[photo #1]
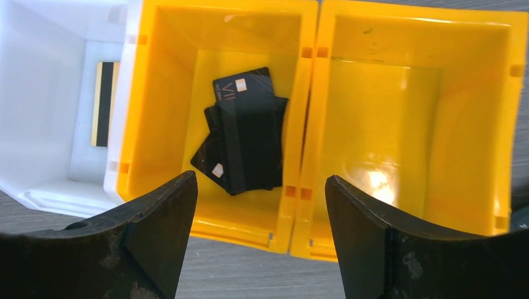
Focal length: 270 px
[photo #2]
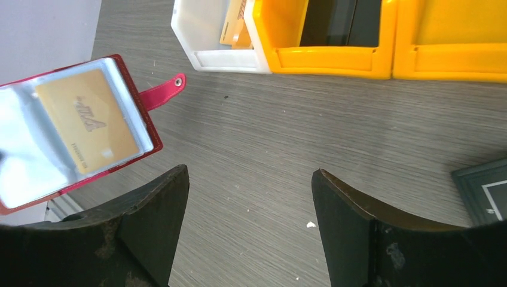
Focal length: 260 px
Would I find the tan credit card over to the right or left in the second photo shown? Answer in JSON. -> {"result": "left"}
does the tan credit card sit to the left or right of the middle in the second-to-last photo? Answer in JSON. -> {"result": "left"}
